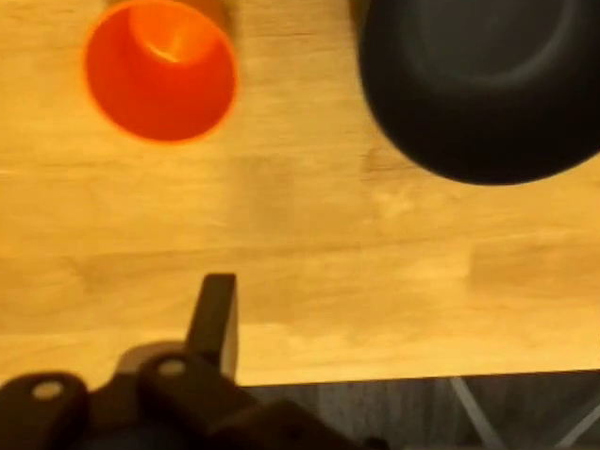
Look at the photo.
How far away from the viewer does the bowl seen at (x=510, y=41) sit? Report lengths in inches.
16.4 inches
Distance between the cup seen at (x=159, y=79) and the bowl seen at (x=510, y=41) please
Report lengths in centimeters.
21.1 centimeters
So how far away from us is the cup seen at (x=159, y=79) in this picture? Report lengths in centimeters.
40.4 centimeters
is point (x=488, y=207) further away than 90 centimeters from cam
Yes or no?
No
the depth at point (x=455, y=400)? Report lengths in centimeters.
165.7 centimeters
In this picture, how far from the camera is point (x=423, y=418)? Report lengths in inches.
65.4 inches
